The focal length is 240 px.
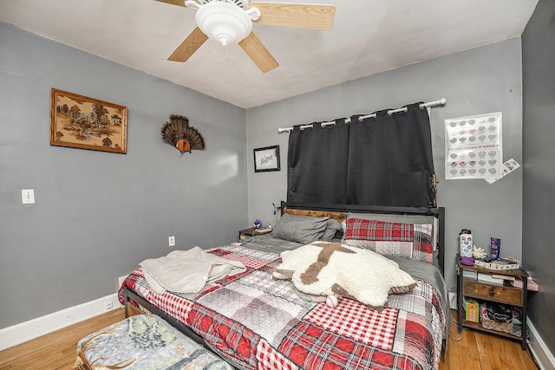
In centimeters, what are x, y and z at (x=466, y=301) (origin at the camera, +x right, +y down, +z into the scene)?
(166, 103, 207)

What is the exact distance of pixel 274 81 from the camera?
297 centimetres

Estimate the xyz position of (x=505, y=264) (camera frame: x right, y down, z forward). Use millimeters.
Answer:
(1850, 648, 1914)

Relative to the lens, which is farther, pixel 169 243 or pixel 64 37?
pixel 169 243

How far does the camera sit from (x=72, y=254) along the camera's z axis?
2.21 metres

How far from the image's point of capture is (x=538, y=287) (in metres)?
1.76

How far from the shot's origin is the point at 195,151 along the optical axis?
10.6 feet

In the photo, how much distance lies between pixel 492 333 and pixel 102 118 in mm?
4047

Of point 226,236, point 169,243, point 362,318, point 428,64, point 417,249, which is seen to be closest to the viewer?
point 362,318

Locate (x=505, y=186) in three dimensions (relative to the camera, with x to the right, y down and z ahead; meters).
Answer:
(2.07, 0.02, 2.14)

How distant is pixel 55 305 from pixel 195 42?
8.40 ft

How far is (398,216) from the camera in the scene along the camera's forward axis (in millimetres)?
2363

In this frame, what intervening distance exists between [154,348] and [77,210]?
70.3 inches

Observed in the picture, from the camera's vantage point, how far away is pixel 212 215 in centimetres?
345

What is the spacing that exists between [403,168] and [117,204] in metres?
3.08

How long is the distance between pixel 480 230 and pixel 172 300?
272cm

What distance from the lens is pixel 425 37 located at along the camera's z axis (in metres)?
2.10

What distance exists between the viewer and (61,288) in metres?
2.14

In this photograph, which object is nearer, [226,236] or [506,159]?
[506,159]

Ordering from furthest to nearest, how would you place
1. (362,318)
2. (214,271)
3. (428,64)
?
(428,64)
(214,271)
(362,318)

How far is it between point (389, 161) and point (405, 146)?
0.21 m

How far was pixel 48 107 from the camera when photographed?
209 cm
